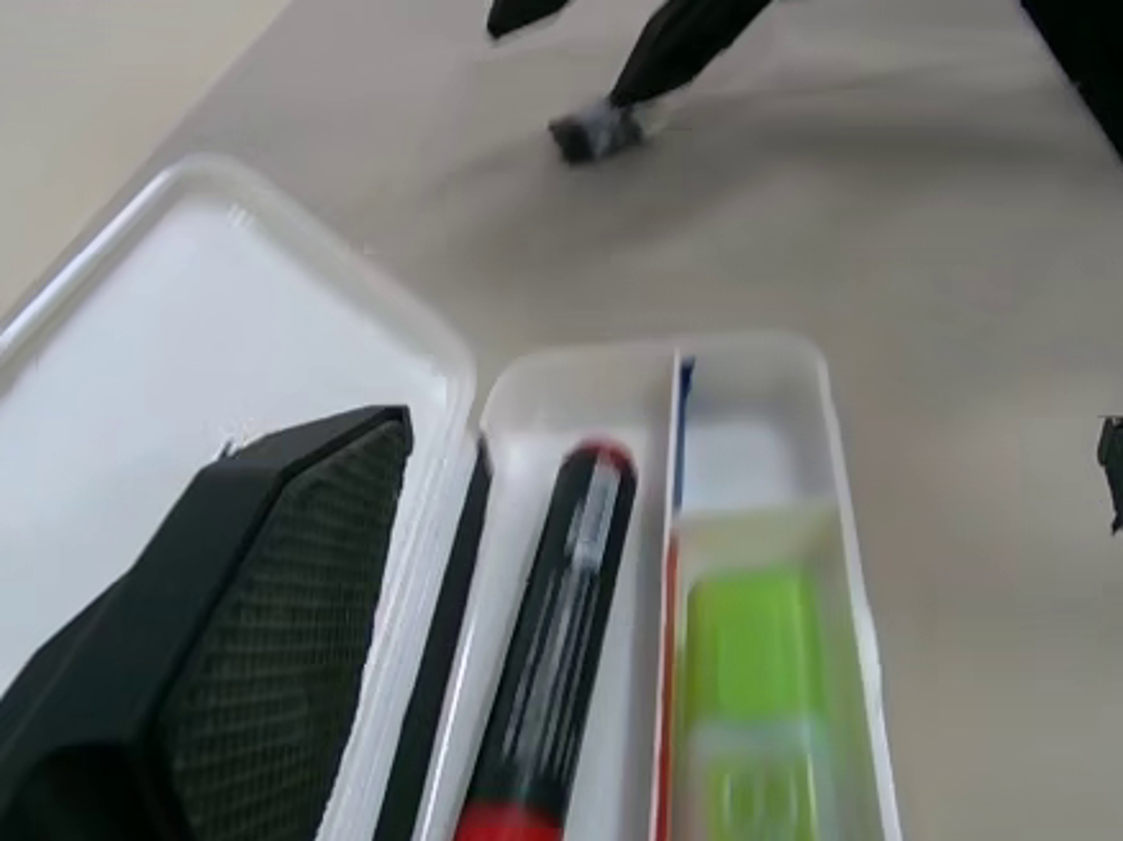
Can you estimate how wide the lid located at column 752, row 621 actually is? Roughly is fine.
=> 27 mm
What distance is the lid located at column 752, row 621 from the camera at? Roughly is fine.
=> 208 mm
